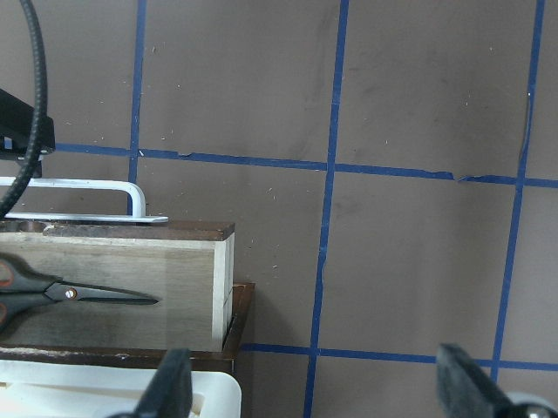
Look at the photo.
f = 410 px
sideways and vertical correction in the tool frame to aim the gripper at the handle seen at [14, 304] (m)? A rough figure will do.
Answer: Left 0.23 m and down 0.04 m
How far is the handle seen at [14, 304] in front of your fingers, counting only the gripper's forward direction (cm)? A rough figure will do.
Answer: 16 cm
